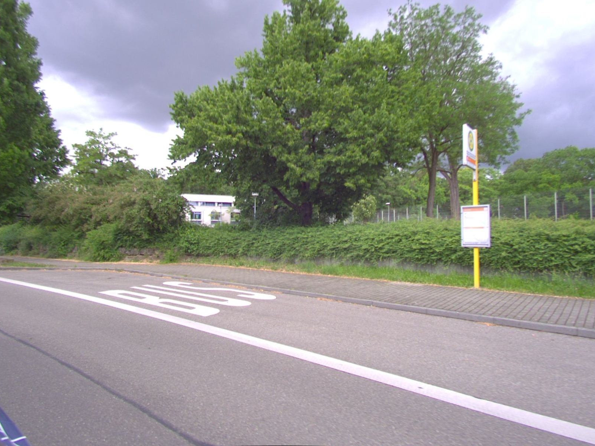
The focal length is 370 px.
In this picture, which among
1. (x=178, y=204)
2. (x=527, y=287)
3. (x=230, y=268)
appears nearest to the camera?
(x=527, y=287)

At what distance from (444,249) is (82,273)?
1151cm

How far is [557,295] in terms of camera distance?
7169 mm

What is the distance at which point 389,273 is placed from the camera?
998 centimetres

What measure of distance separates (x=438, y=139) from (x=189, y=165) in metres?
12.5

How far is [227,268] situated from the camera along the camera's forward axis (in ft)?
40.4

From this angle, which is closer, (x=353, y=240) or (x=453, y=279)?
(x=453, y=279)

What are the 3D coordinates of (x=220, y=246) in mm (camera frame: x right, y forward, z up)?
(-3099, 14781, -930)

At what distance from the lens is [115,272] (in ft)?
41.3

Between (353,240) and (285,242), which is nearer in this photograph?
(353,240)

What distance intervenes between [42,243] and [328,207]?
1490cm

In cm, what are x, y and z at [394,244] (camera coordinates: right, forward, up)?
(279, 1088, -60)

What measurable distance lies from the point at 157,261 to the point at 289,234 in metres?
5.55

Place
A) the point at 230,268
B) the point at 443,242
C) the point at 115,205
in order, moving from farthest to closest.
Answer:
the point at 115,205 > the point at 230,268 > the point at 443,242

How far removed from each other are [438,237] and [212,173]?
9472mm

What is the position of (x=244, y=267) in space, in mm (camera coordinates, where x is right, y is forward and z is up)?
(-1844, 12722, -1478)

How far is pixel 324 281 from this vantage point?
30.6 feet

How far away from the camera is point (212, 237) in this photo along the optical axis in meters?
15.2

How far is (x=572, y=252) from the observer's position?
818 centimetres

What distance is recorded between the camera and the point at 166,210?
15.0 meters

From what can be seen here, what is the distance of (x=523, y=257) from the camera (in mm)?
8687

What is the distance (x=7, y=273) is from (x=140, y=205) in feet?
16.6

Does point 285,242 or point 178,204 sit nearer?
point 285,242
